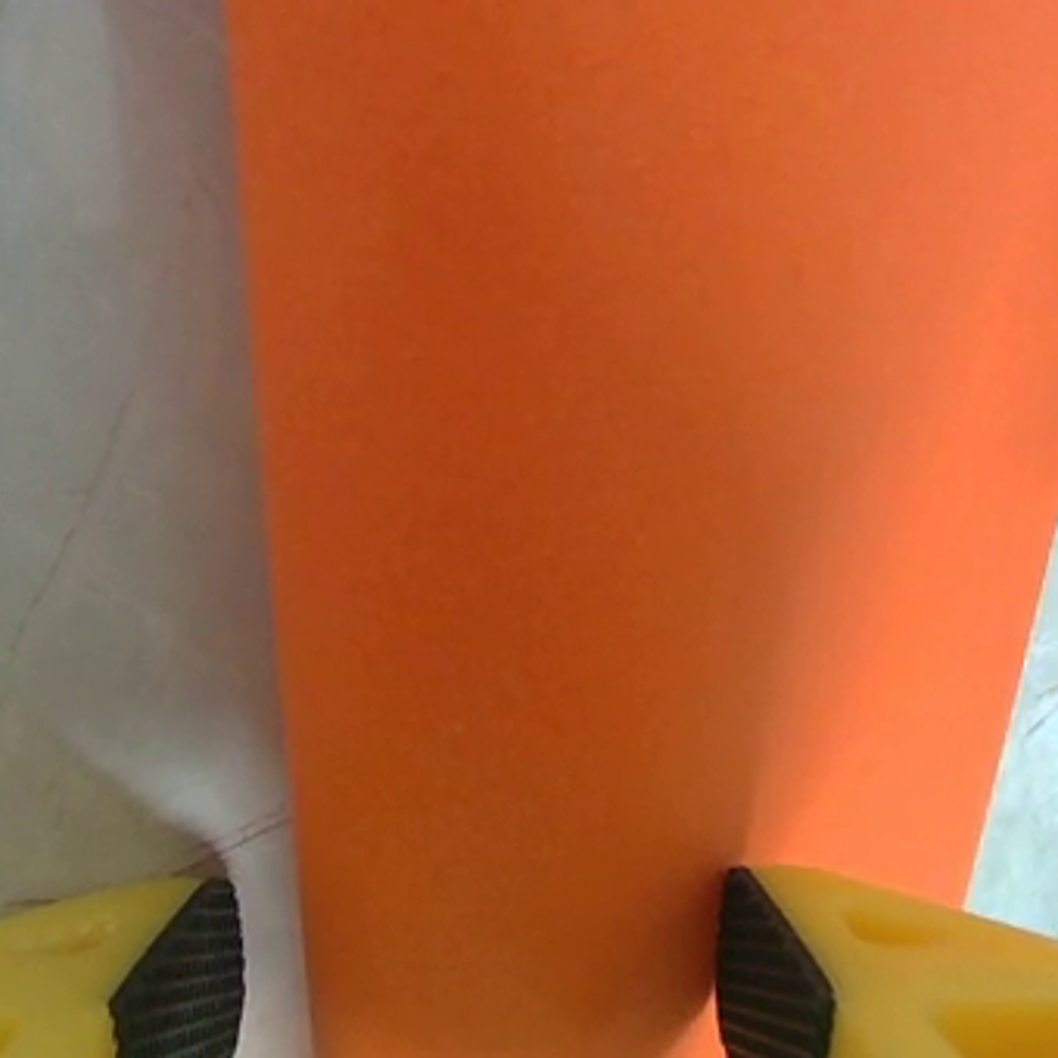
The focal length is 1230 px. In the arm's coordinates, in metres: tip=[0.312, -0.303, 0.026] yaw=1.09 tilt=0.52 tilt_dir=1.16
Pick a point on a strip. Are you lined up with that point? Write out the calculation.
Strip: pixel (695, 337)
Where the gripper would land: (453, 908)
Gap right in the picture ≈ 0.019 m
Gap up in the picture ≈ 0.043 m
Picture right, in the arm's axes = (cos(yaw), sin(yaw)) = (cos(1.09), sin(1.09)) = (0.462, 0.887)
Picture up, in the arm's axes = (-sin(yaw), cos(yaw)) = (-0.887, 0.462)
Move = gap right · picture right + gap up · picture up = 0.019 · (0.462, 0.887) + 0.043 · (-0.887, 0.462) = (-0.029, 0.037) m
Goal = tip + move = (0.312, -0.303) + (-0.029, 0.037) = (0.283, -0.266) m
Length of the move = √((-0.029)² + 0.037²) = 0.047 m
Lined up (within 0.02 m)? 0.047 ≥ 0.02, so no
